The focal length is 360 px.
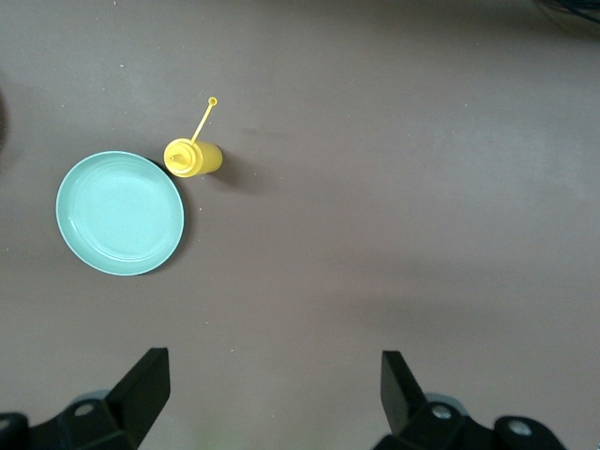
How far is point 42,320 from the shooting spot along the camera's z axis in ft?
2.037

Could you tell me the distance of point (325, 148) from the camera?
584 mm

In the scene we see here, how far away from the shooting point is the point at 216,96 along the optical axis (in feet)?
1.851

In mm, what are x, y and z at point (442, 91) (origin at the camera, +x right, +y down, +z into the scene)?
(224, -216, 576)

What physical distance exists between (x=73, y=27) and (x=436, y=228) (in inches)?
25.64

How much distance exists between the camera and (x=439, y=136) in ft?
1.928

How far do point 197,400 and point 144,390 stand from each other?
60.6 centimetres

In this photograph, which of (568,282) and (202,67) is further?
(568,282)

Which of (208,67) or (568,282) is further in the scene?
(568,282)

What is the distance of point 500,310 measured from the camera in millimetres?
647

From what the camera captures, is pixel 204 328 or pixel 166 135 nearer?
pixel 166 135

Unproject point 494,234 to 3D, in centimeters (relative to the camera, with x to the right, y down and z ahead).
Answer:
(33.1, 1.4, 62.1)

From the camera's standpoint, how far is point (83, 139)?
570 mm

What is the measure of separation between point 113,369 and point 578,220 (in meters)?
0.857

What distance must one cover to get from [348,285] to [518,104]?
407 millimetres

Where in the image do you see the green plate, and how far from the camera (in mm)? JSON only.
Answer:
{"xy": [120, 212], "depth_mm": 585}

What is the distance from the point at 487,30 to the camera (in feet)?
1.843

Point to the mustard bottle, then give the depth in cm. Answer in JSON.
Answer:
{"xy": [194, 156], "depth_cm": 43.8}

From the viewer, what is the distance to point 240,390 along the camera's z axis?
65.7 centimetres
